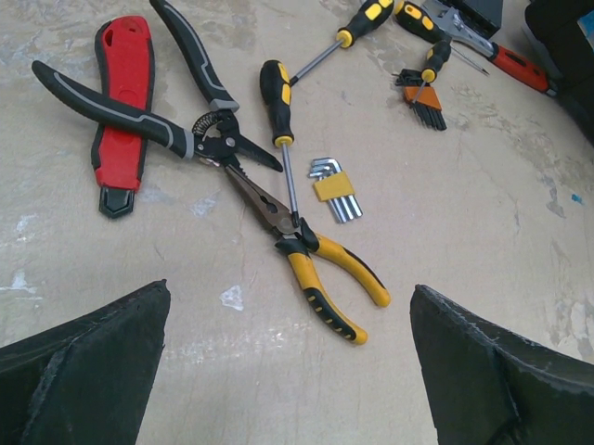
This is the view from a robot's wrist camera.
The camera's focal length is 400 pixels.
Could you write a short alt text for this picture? Assorted hand tools lie scattered on a worn, pale surface in front of a robot's dark gripper fingers.
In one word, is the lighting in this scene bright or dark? Bright
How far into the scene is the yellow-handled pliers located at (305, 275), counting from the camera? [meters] 0.287 m from the camera.
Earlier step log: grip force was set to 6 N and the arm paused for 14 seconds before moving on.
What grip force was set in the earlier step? 6 N
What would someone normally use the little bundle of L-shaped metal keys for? They are normally used for turning screws and bolts that have hexagonal sockets.
